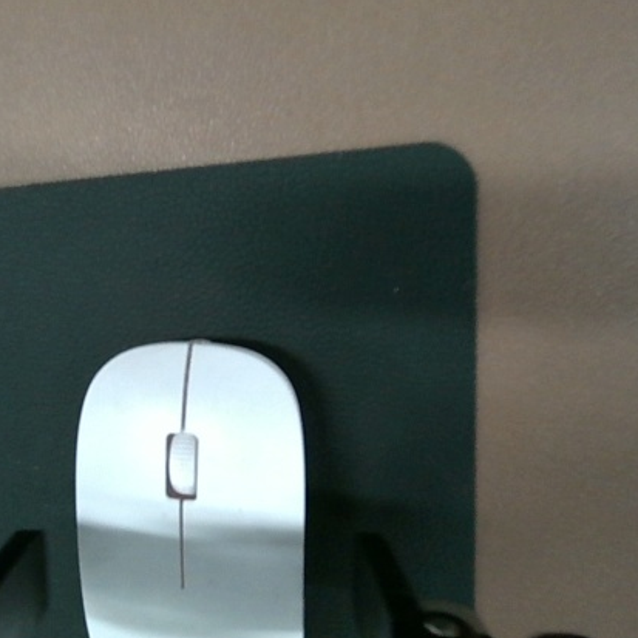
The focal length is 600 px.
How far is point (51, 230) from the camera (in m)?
0.155
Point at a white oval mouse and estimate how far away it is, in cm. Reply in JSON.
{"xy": [189, 433], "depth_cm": 13.6}
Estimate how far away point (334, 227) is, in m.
0.140
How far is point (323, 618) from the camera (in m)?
0.163
